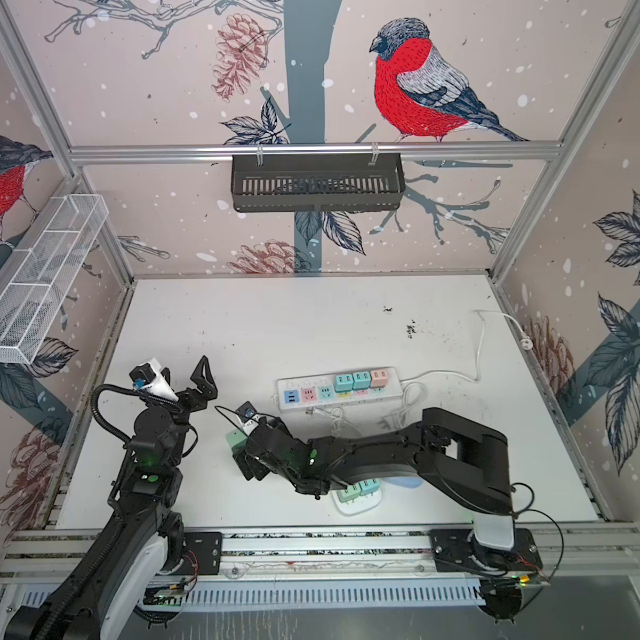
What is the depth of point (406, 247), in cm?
120.4
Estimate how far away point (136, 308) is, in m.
1.17
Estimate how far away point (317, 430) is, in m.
0.93
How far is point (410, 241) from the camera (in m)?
1.19
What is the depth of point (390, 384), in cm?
95.6
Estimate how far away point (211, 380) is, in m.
0.77
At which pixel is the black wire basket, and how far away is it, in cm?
(261, 183), 95.6 cm
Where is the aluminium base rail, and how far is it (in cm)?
(282, 550), 76.5 cm
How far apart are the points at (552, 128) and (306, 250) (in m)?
0.69
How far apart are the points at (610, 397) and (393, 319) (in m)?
0.51
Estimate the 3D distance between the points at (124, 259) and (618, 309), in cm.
127.5
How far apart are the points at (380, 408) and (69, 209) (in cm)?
88.5
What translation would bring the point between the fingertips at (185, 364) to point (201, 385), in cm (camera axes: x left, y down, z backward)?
-5.1, 2.8, 8.1
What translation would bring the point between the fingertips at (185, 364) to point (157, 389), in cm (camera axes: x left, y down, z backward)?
2.5, 3.2, 10.0
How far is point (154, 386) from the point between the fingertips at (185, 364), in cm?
12.3
